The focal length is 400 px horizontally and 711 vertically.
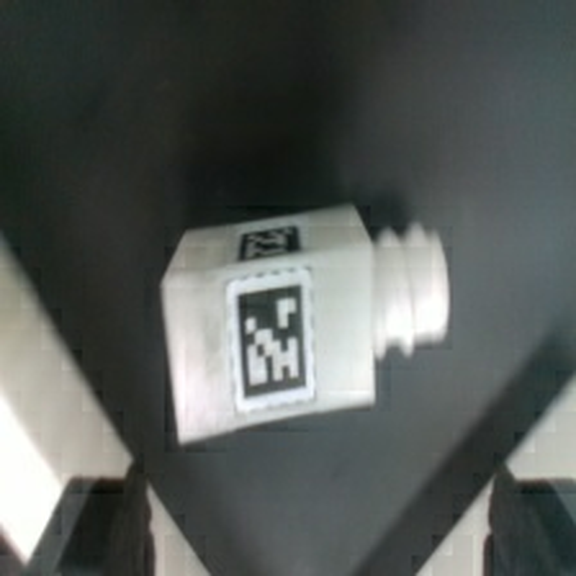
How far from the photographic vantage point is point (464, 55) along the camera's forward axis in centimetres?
13.9

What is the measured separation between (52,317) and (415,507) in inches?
5.77

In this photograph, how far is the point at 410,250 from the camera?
131mm

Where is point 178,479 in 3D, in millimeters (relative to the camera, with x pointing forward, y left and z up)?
(160, 45, -43)

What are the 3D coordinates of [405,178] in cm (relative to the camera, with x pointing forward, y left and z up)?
(14.5, -4.0, 2.1)

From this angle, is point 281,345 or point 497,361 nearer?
point 281,345

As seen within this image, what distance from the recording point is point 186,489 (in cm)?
16.1

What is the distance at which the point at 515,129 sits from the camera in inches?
5.68

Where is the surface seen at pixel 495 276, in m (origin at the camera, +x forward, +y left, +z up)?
(0.154, -0.076, 0.001)

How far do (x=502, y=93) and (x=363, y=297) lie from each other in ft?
0.223

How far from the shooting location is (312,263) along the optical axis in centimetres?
11.9

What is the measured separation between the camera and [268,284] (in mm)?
119

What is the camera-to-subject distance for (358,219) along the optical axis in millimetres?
134

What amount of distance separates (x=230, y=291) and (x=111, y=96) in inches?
2.26

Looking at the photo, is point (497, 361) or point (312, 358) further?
point (497, 361)

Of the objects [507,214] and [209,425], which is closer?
[209,425]

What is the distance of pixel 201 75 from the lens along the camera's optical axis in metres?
0.135

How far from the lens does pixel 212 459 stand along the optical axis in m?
0.160

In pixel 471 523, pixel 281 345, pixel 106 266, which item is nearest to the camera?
pixel 281 345

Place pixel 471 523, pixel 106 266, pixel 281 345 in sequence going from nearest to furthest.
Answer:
pixel 281 345 < pixel 106 266 < pixel 471 523

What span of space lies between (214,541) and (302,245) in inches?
3.33

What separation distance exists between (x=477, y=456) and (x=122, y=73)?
15.7 cm
